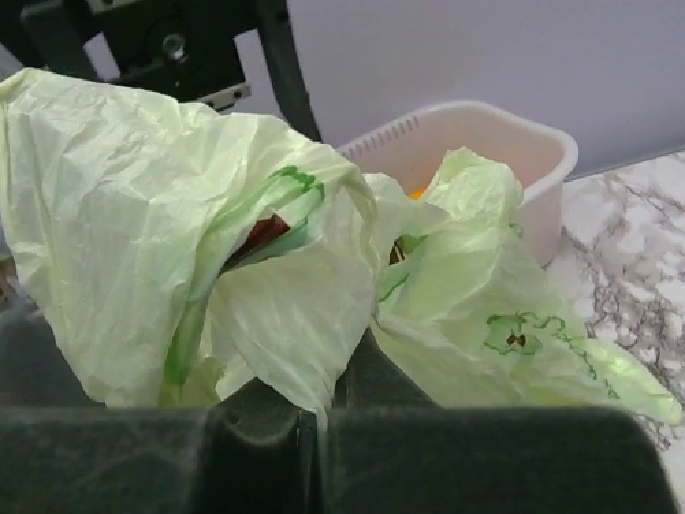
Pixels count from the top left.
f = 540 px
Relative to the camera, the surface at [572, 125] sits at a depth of 31.3 inches.
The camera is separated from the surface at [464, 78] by 29.4 inches.
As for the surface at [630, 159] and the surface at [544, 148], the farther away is the surface at [630, 159].
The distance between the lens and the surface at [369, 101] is 30.1 inches.
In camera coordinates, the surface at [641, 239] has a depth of 25.5 inches.
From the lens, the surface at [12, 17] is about 14.5 inches away.
